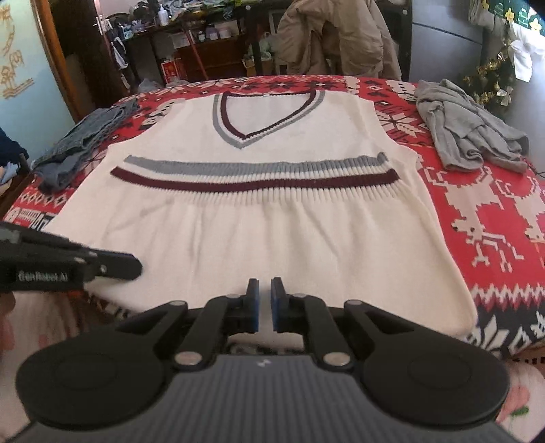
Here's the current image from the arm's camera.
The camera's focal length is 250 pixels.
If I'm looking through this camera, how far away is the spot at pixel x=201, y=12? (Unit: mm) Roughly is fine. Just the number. 1231
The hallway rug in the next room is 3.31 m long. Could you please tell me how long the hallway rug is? 3.31 m
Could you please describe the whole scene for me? A cream garment with grey and dark red stripes is spread out on a table covered with a red, patterned cloth. Grey fabric items lie on either side of it, and a beige garment hangs at the far side of the table. Black gripper parts are visible in the foreground, and another black device reaches in from the left.
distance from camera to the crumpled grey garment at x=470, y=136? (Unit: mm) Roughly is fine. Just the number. 250
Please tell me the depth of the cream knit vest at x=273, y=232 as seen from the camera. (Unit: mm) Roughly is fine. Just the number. 200
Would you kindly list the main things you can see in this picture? I can see a striped cream garment, grey fabric items, a beige garment, a table with a red patterned cloth, and black gripper parts.
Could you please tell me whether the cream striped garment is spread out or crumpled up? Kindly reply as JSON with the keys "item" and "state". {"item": "cream striped garment", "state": "spread out"}
